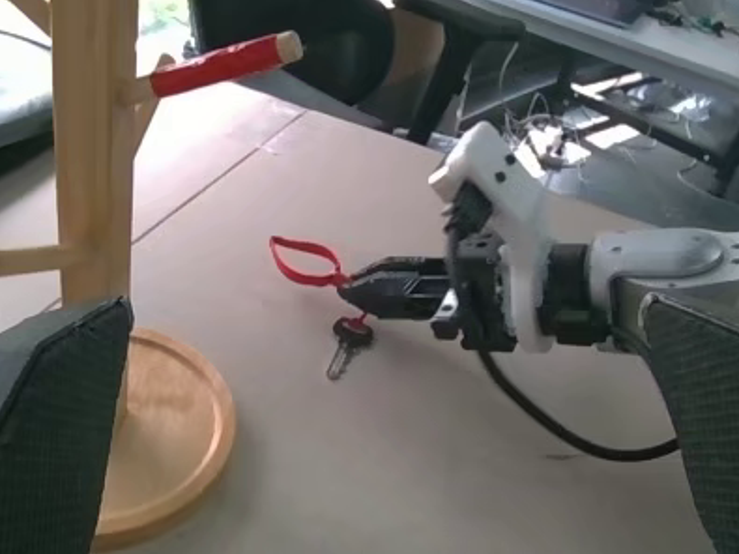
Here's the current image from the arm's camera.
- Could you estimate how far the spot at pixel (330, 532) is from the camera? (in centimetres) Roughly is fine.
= 31
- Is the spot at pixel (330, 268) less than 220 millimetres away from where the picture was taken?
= No.
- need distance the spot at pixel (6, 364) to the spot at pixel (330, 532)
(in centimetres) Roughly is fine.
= 26
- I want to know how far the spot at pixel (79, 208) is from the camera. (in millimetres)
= 251
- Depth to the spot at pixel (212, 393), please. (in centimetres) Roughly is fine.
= 35
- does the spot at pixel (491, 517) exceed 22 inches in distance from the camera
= No.
